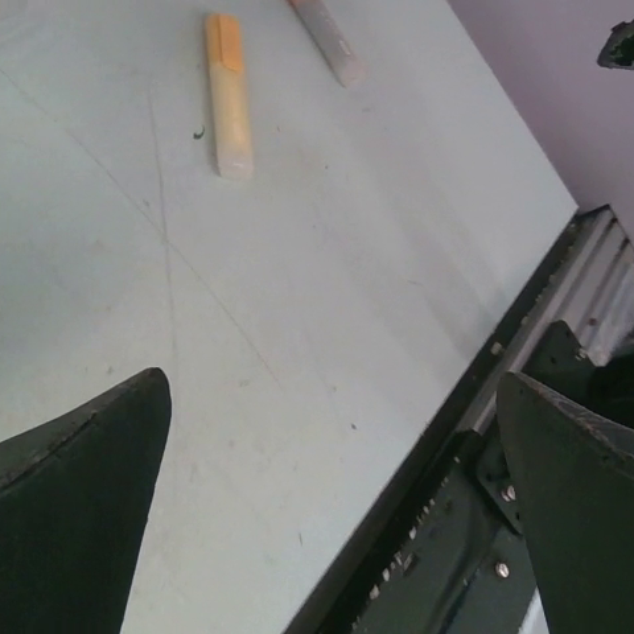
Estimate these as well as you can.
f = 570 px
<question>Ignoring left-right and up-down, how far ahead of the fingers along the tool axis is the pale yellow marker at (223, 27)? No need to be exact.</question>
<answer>307 mm.</answer>
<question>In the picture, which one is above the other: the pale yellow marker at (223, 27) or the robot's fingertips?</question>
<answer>The pale yellow marker at (223, 27).</answer>
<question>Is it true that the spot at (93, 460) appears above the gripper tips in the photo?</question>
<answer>No.</answer>
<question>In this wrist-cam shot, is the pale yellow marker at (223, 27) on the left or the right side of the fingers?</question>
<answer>Left.</answer>
